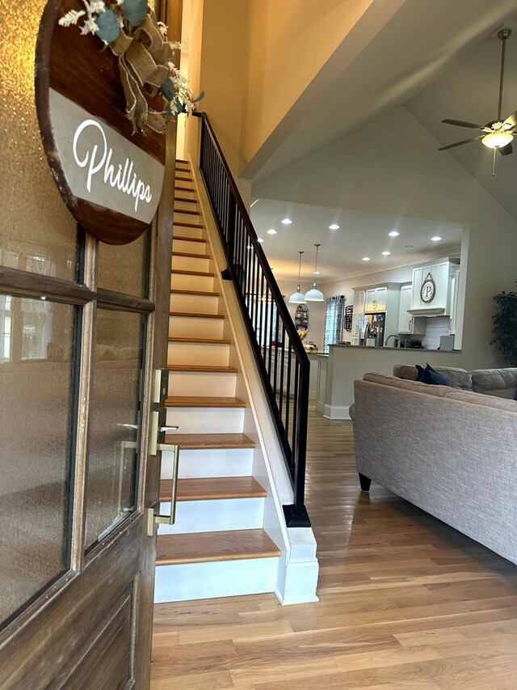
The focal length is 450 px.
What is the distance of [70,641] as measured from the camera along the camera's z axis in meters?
0.76

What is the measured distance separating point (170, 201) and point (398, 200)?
624 cm

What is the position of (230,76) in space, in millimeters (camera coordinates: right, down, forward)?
(-342, -3292, 5523)

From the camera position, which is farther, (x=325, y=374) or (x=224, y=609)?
(x=325, y=374)

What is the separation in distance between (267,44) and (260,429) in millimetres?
3970

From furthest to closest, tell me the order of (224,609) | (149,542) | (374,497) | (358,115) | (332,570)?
(358,115), (374,497), (332,570), (224,609), (149,542)

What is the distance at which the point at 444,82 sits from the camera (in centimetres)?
571

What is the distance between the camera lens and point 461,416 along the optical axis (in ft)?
8.61

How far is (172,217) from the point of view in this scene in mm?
1158

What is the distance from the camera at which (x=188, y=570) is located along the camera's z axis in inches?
80.6

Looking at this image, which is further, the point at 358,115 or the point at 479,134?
the point at 479,134

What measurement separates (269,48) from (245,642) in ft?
15.8

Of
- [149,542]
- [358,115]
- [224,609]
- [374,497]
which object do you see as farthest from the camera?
[358,115]

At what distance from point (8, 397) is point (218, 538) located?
1.82 m

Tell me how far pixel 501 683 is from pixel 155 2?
238cm

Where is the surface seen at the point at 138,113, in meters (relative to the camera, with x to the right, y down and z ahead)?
(-0.21, -0.41, 0.80)

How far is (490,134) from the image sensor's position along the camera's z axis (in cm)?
436

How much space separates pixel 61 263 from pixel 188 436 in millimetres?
2034

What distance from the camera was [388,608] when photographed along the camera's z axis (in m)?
2.11

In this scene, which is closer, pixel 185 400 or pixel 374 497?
pixel 185 400

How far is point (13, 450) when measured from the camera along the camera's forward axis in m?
0.66

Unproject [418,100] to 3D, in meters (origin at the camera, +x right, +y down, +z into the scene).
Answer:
(2.23, -3.41, 6.28)

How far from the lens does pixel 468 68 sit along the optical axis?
5305 millimetres
